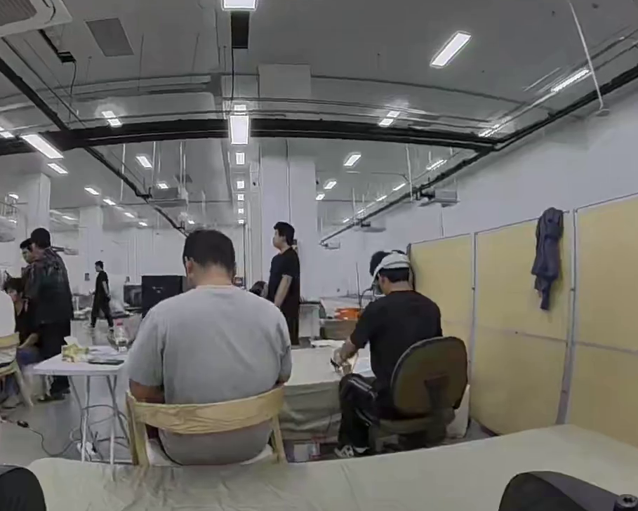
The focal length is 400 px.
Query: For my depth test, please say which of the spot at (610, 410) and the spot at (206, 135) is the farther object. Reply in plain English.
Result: The farther one is the spot at (206, 135).
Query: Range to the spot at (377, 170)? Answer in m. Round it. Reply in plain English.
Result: The depth is 8.9 meters.
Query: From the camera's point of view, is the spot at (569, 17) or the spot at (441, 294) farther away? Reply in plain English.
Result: The spot at (569, 17).
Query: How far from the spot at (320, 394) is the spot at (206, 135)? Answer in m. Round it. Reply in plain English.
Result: That's roughly 5.4 meters.
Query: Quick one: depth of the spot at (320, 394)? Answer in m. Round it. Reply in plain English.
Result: I'd say 2.2 meters.
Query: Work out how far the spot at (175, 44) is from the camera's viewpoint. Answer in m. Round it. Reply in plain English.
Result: Depth: 6.0 meters.
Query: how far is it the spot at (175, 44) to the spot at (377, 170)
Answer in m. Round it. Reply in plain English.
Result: Just about 5.0 meters.
